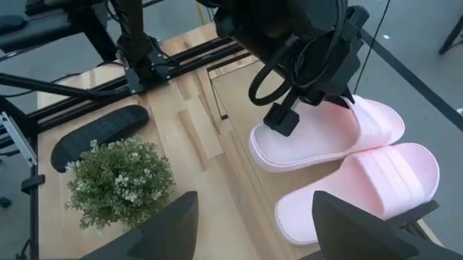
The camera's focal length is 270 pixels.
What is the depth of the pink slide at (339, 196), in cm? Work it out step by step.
True span ≈ 23.1 cm
Edge pixels: (276, 217), (437, 164)
Span in pixels = √((437 - 276)² + (217 - 164)²) = 169 px
Distance from the camera = focal length × true span / span in pixels = 270 × 23.1 / 169 = 36.9 cm
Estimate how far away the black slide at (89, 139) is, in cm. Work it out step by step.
True span ≈ 25.5 cm
Edge pixels: (51, 161), (145, 108)
Span in pixels = √((145 - 51)² + (161 - 108)²) = 108 px
Distance from the camera = focal length × true span / span in pixels = 270 × 25.5 / 108 = 63.8 cm
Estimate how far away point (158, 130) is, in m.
0.724
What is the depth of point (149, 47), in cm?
70.6
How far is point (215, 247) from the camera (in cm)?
55.1
